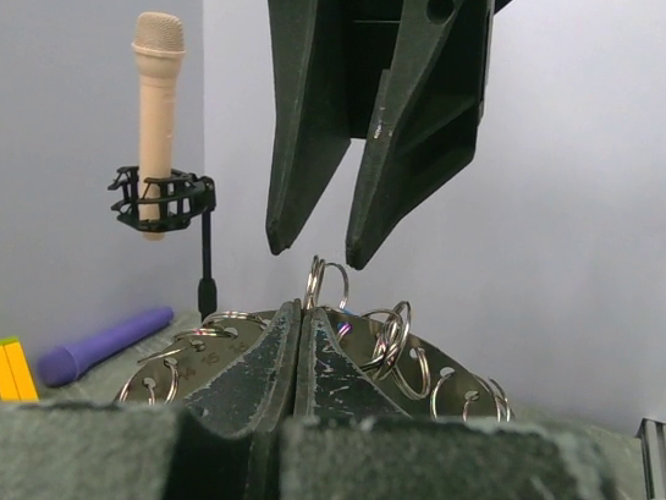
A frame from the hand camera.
[request] Could you estimate how far point <298, 4> is from the camera?
1) 17.3cm
2) 8.1cm
3) 11.8cm
4) 25.3cm
[reply] 1
[request] Determine whether point <43, 363> is positioned at a distance of less than 200cm from the camera.
1) Yes
2) No
[reply] 1
[request] Please give distance of point <298, 4> from point <43, 363>.
1) 65.8cm
2) 92.1cm
3) 33.5cm
4) 47.0cm
[reply] 1
[request] distance camera point <528, 418>
1) 31.9cm
2) 69.3cm
[reply] 2
[request] Which of point <324, 130> and point <370, 346> is at the greater distance from the camera?
1) point <370, 346>
2) point <324, 130>
[reply] 2
[request] Has point <319, 356> got more than 6cm of space between it and the camera?
1) No
2) Yes
[reply] 2
